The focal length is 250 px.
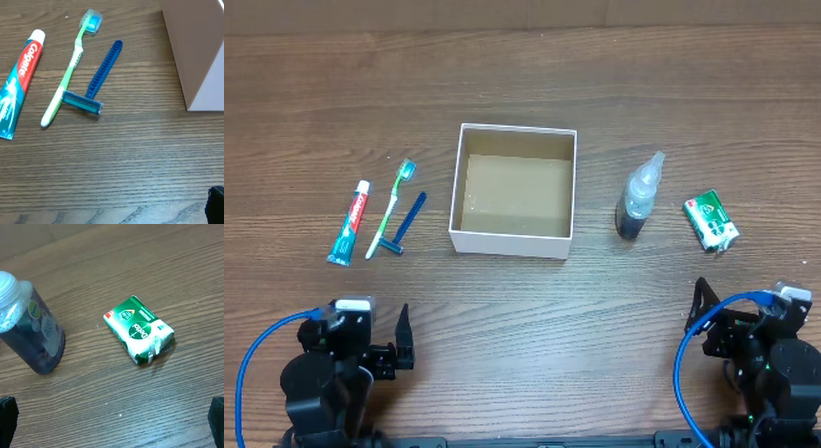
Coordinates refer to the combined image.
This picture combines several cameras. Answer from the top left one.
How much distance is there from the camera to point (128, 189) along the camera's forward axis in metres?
0.208

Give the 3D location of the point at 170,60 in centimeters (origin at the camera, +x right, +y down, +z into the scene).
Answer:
(6.9, -6.2, 30.0)

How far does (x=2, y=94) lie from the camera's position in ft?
0.788

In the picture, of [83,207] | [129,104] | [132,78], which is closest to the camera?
[83,207]

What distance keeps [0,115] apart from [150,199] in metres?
0.158

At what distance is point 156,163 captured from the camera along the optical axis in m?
0.223

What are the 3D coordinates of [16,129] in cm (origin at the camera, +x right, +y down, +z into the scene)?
(-9.5, 1.7, 23.4)

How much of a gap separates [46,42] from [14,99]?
106 mm

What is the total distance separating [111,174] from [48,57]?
16.5cm

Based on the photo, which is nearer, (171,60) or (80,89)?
(80,89)

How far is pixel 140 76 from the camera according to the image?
0.930 feet

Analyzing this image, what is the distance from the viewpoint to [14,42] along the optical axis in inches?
12.15

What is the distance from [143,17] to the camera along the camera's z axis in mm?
350

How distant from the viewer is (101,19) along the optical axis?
334mm

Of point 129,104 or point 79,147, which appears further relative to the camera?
point 129,104

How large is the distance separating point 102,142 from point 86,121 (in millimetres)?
29

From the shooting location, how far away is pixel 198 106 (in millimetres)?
251

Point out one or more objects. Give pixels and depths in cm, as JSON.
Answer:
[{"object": "toothpaste tube", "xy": [13, 86], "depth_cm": 24.5}, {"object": "blue razor", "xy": [95, 84], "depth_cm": 26.4}, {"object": "green toothbrush", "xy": [71, 70], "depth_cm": 27.8}]
